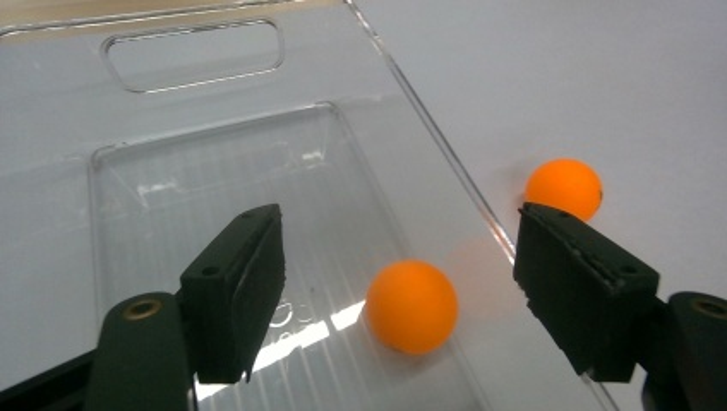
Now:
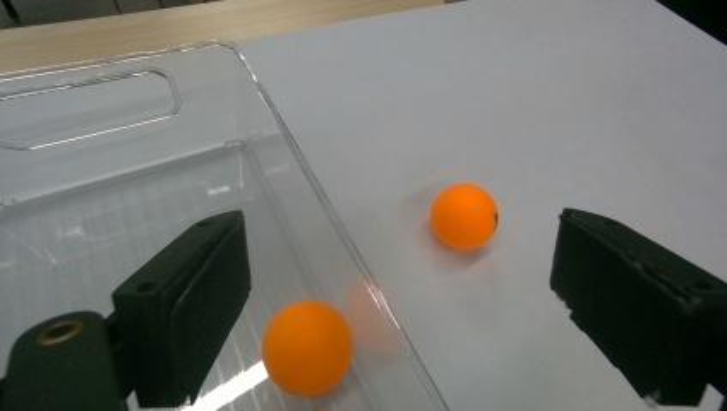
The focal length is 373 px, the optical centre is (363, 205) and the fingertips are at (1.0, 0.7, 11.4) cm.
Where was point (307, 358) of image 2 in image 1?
[414, 316]
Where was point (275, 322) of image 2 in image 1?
[377, 280]
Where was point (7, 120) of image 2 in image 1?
[131, 62]
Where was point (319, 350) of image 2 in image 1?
[426, 309]
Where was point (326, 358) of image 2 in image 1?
[432, 319]
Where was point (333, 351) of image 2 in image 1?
[437, 313]
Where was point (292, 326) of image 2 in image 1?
[394, 285]
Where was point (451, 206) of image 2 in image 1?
[551, 181]
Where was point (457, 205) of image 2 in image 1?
[558, 180]
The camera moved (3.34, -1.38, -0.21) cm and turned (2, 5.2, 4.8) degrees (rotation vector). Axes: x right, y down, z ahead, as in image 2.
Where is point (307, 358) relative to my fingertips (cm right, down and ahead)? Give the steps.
Same point in image 1: (414, 316)
Lens distortion: small
Without the rotation = (414, 316) rotated by (-2, -5.2, -4.8) degrees = (390, 326)
Parallax in x = 390 − 307 = 83 px
Pixels from centre = 390 − 363 = 27 px
Depth = (focal length × move right − pixels from centre × move ahead) / parallax = (373 × 3.34 − 27 × (-0.21)) / 83 = (1245.82 − (-5.67)) / 83 = 1251.49 / 83 = 15.1 cm
Right of the camera = (x − centre x) × depth / focal length = (307 − 363) × 15.1 / 373 = -2.3 cm
Down from the camera = (y − centre y) × depth / focal length = (358 − 205) × 15.1 / 373 = 6.2 cm
Offset = (right, down, depth) − fingertips = (-2.3, 6.2, 15.1) − (1.0, 0.7, 11.4) = (-3.3, 5.5, 3.7) cm
Would closing now pinch that exact spot? no
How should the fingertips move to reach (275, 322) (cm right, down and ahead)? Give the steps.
Same point in image 1: (377, 280)
Lens distortion: small
Without the rotation = (377, 280) rotated by (-2, -5.2, -4.8) degrees = (350, 294)
Parallax in x = 350 − 275 = 75 px
Pixels from centre = 350 − 363 = -13 px
Depth = (focal length × move right − pixels from centre × move ahead) / parallax = (373 × 3.34 − (-13) × (-0.21)) / 75 = (1245.82 − 2.73) / 75 = 1243.09 / 75 = 16.6 cm
Right of the camera = (x − centre x) × depth / focal length = (275 − 363) × 16.6 / 373 = -3.9 cm
Down from the camera = (y − centre y) × depth / focal length = (322 − 205) × 16.6 / 373 = 5.2 cm
Offset = (right, down, depth) − fingertips = (-3.9, 5.2, 16.6) − (1.0, 0.7, 11.4) = (-4.9, 4.5, 5.2) cm
Would closing now pinch that exact spot? no
